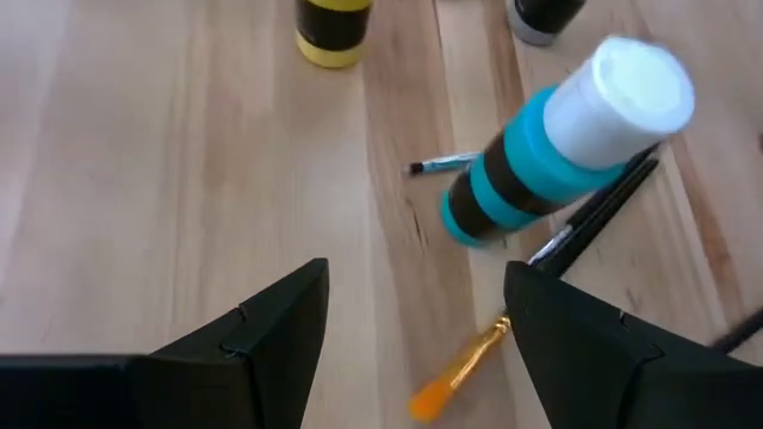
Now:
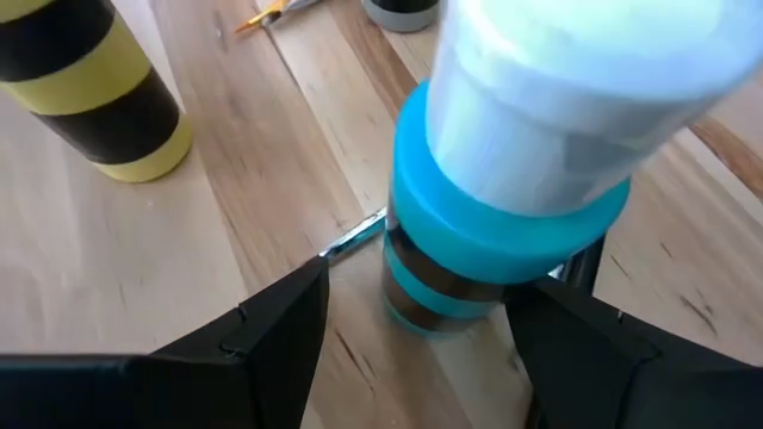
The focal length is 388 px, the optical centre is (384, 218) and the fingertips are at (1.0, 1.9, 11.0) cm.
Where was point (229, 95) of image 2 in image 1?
[393, 33]
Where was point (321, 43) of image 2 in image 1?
[467, 23]
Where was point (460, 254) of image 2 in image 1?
[535, 176]
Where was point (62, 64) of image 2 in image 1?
out of view
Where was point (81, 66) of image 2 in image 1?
out of view
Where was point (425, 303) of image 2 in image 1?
[485, 208]
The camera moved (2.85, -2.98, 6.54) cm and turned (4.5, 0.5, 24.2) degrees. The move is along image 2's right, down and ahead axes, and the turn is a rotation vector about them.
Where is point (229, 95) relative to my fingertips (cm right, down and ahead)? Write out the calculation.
Same point in image 1: (393, 33)
Lens distortion: small
Without the rotation = (393, 33) rotated by (-4.5, -0.5, -24.2) degrees = (322, 81)
Shift in x = 322 − 229 = 93 px
Pixels from centre = 322 − 384 = -62 px
Depth = (focal length × move right − pixels from centre × move ahead) ÷ shift = (388 × 2.85 − (-62) × 6.54) ÷ 93 = (1105.8 − (-405.48)) ÷ 93 = 1511.28 ÷ 93 = 16.3 cm
Right of the camera = (x − centre x) × depth ÷ focal length = (229 − 384) × 16.3 ÷ 388 = -6.5 cm
Down from the camera = (y − centre y) × depth ÷ focal length = (95 − 218) × 16.3 ÷ 388 = -5.2 cm
Offset = (right, down, depth) − fingertips = (-6.5, -5.2, 16.3) − (1.0, 1.9, 11.0) = (-7.5, -7.1, 5.3) cm
Would closing now pinch that exact spot? no
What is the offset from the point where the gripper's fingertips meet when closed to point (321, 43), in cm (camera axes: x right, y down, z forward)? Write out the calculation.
Same point in image 1: (467, 23)
Lens distortion: small
Without the rotation = (467, 23) rotated by (-4.5, -0.5, -24.2) degrees = (383, 44)
Shift in x = 383 − 321 = 62 px
Pixels from centre = 383 − 384 = -1 px
Depth = (focal length × move right − pixels from centre × move ahead) ÷ shift = (388 × 2.85 − (-1) × 6.54) ÷ 62 = (1105.8 − (-6.54)) ÷ 62 = 1112.34 ÷ 62 = 17.9 cm
Right of the camera = (x − centre x) × depth ÷ focal length = (321 − 384) × 17.9 ÷ 388 = -2.9 cm
Down from the camera = (y − centre y) × depth ÷ focal length = (43 − 218) × 17.9 ÷ 388 = -8.1 cm
Offset = (right, down, depth) − fingertips = (-2.9, -8.1, 17.9) − (1.0, 1.9, 11.0) = (-3.9, -10.0, 6.9) cm
Would closing now pinch that exact spot? no
